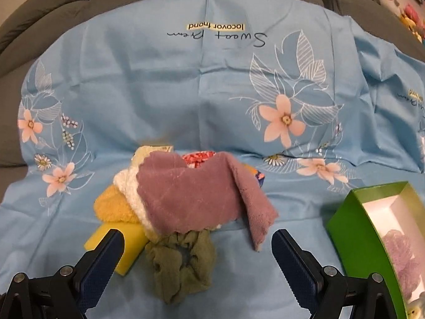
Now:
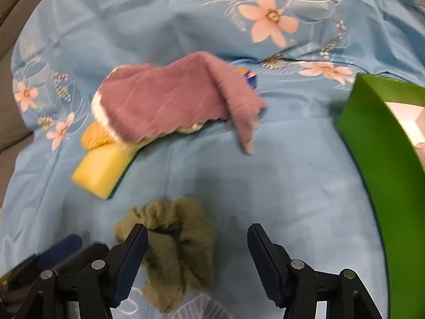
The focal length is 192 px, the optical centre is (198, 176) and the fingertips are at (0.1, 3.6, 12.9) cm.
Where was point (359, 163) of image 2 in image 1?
[340, 254]
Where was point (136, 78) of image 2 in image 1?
[173, 175]
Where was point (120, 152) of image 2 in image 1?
[143, 235]
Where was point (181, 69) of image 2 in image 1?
[210, 172]
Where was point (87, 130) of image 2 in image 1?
[106, 202]
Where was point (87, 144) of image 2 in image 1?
[105, 216]
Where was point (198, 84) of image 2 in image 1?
[222, 187]
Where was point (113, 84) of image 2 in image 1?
[151, 175]
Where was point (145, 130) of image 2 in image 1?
[178, 226]
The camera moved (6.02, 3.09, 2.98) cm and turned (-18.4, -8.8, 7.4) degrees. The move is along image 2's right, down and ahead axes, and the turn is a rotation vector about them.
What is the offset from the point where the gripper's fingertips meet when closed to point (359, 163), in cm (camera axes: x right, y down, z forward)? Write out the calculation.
Same point in image 1: (340, 254)
Lens distortion: too large to triangulate
Depth by eye ~ 13.4 cm
Right of the camera ~ 15.2 cm
Down from the camera ~ -1.2 cm
From the fingertips = (right, down, depth) - fingertips = (15.2, -1.2, 13.4) - (0.1, 3.6, 12.9) = (15.1, -4.8, 0.5) cm
Between the fingers? no
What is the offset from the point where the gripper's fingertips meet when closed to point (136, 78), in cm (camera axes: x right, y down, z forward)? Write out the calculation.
Same point in image 1: (173, 175)
Lens distortion: too large to triangulate
Depth by eye ~ 16.0 cm
Right of the camera ~ -6.0 cm
Down from the camera ~ -9.4 cm
From the fingertips = (right, down, depth) - fingertips = (-6.0, -9.4, 16.0) - (0.1, 3.6, 12.9) = (-6.1, -13.0, 3.1) cm
Between the fingers? no
